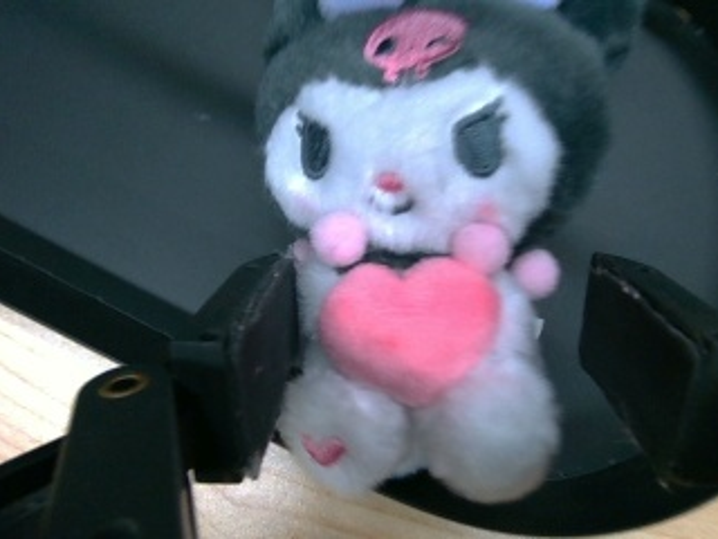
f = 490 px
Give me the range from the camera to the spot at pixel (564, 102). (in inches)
3.4 inches

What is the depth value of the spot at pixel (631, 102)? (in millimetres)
133 millimetres

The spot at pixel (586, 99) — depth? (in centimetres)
8.8 centimetres

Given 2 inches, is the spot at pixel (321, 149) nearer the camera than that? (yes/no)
No

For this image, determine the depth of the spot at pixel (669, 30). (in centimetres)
13.2 centimetres

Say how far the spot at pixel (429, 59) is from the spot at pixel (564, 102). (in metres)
0.026 metres

